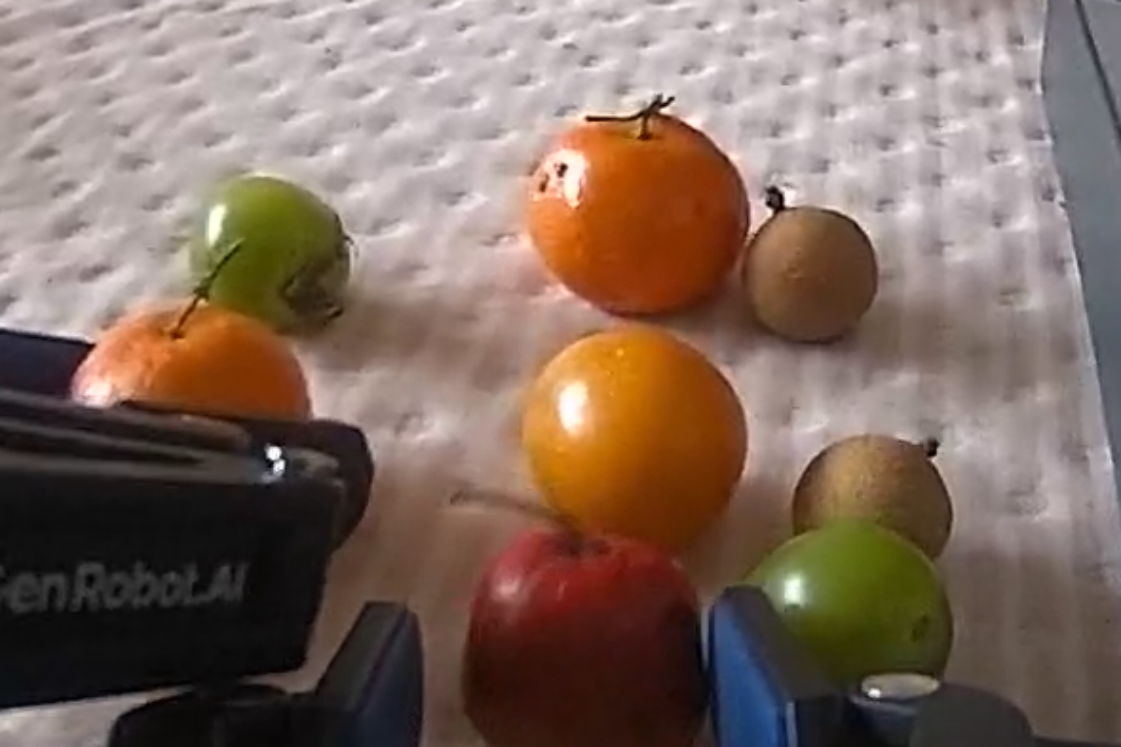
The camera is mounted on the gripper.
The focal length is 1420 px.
Q1. Suppose someone at the camera is told the brown fruit near (810,267) is rightward of the round green fruit near (272,249). Were they told the truth?
A1. Yes.

Q2. If the round green fruit near (272,249) is towed to the left on screen, is it being pulled toward the brown fruit near (810,267)?
A2. No.

